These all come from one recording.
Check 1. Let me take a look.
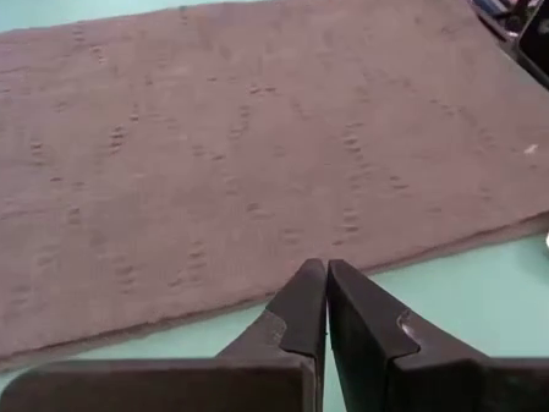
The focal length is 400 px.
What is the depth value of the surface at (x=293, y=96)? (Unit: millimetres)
Somewhere near 241 millimetres.
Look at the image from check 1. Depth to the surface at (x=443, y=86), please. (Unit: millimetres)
Maybe 249 millimetres.
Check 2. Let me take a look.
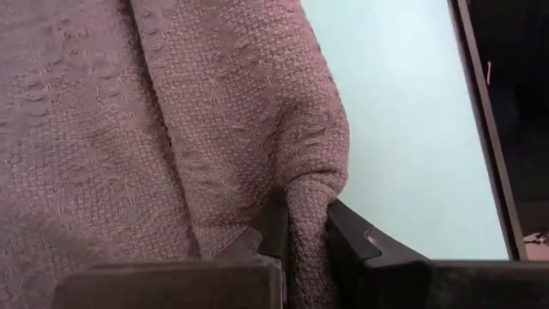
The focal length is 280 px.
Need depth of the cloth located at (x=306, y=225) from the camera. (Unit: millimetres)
About 81 millimetres from the camera.
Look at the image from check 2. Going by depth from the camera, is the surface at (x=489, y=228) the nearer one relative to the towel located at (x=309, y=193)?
no
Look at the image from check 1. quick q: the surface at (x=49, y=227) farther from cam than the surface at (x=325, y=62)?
no
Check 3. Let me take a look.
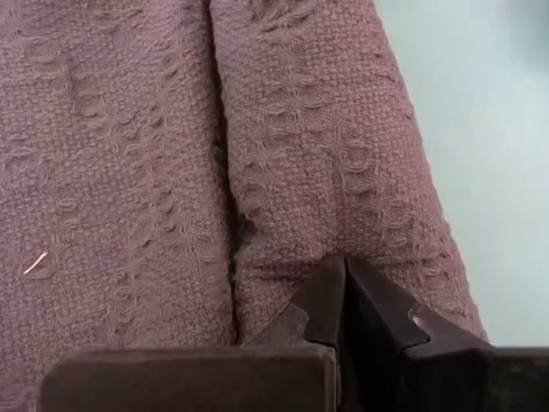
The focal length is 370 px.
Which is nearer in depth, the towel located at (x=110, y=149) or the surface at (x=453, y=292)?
The surface at (x=453, y=292), by the look of it.
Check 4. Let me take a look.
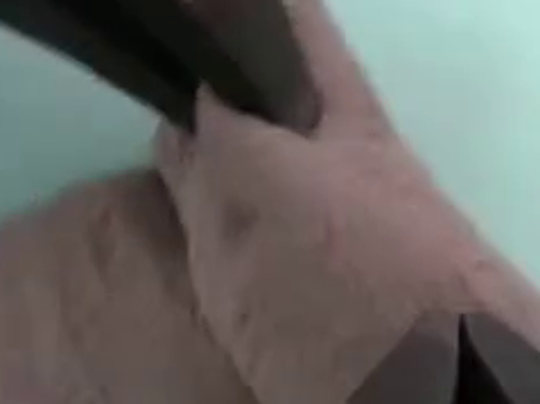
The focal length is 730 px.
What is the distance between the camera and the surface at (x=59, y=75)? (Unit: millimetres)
It's roughly 213 millimetres from the lens.
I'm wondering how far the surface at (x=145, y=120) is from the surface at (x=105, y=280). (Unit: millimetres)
Close to 50 millimetres.
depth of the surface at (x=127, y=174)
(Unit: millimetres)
Its depth is about 192 millimetres.
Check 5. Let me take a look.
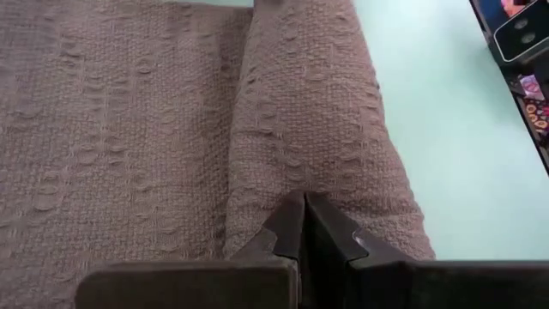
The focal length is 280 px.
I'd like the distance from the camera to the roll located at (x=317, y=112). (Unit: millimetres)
About 105 millimetres from the camera.
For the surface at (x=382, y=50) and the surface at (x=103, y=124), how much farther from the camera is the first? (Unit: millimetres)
Around 59 millimetres deeper.
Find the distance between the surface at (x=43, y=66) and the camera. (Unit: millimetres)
Approximately 122 millimetres.
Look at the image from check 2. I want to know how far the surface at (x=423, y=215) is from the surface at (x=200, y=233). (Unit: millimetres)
Somewhere around 120 millimetres.
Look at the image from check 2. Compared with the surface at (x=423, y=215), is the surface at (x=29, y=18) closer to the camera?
yes
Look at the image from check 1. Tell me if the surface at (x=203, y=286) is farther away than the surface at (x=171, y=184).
no
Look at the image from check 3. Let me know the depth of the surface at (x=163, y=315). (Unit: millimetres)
It's 119 millimetres away.
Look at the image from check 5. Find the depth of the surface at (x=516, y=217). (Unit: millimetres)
Roughly 159 millimetres from the viewpoint.
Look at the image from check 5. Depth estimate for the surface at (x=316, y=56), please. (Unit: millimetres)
The depth is 112 millimetres.
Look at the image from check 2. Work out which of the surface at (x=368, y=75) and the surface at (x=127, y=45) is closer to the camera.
The surface at (x=127, y=45).
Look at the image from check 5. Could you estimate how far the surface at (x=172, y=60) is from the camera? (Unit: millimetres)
Depth: 139 millimetres.
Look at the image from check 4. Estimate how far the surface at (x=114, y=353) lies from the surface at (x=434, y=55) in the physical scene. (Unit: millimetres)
The distance is about 127 millimetres.
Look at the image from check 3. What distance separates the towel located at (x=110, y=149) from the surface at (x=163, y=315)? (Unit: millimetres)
I'd say 58 millimetres.
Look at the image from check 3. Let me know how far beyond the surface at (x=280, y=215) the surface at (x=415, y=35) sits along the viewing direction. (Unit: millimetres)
The gap is 60 millimetres.
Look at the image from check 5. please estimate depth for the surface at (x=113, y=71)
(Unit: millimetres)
Looks like 129 millimetres.
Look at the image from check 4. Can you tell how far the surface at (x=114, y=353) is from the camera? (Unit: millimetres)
I'd say 167 millimetres.
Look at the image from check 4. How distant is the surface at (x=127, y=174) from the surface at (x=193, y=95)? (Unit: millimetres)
Around 47 millimetres, point to point.
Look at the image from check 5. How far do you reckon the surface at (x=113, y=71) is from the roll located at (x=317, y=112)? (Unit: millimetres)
98 millimetres or so.
